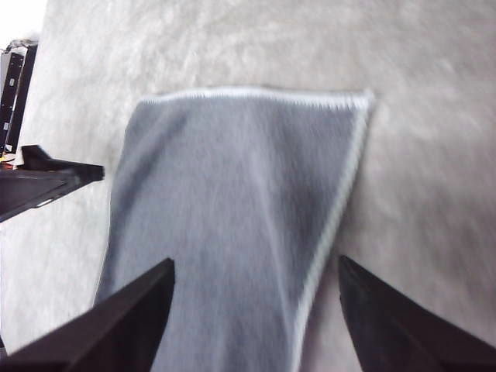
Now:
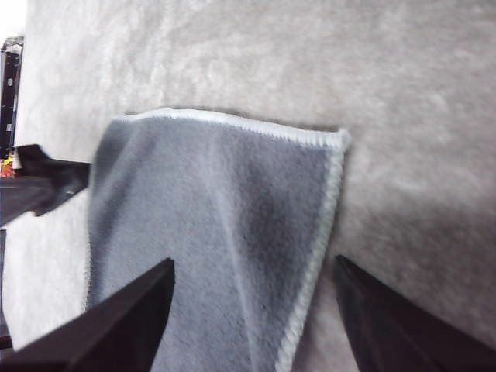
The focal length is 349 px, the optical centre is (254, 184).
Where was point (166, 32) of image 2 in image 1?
[202, 25]
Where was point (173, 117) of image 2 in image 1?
[207, 95]
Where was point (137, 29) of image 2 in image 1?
[171, 23]
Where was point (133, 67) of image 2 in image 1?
[165, 57]
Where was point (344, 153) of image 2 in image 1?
[369, 113]
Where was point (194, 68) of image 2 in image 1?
[229, 54]
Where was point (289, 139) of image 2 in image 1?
[320, 104]
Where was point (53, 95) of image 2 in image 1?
[72, 87]
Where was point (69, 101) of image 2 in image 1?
[90, 91]
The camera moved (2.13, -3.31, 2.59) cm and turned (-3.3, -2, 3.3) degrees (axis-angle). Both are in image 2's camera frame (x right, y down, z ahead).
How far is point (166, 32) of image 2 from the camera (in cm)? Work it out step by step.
Same point in image 1: (202, 25)
Lens distortion: small
Corrected for the turn = (202, 25) rotated by (3.3, 2, -3.3) degrees = (203, 4)
Shift in x = 203 - 166 = 37 px
Pixels from centre = 203 - 254 = -51 px
Depth = (focal length * move right - pixels from centre * move ahead) / shift = (349 * 2.13 - (-51) * 2.59) / 37 = (743.37 - (-132.09)) / 37 = 875.46 / 37 = 23.7 cm
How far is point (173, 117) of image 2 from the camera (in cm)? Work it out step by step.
Same point in image 1: (207, 95)
Lens distortion: small
Corrected for the turn = (207, 95) rotated by (3.3, 2, -3.3) degrees = (213, 76)
Shift in y = 76 - 117 = -41 px
Pixels from centre = 76 - 184 = -108 px
Depth = (focal length * move down - pixels from centre * move ahead) / shift = (349 * (-3.31) - (-108) * 2.59) / (-41) = (-1155.19 - (-279.72)) / (-41) = -875.47 / (-41) = 21.4 cm
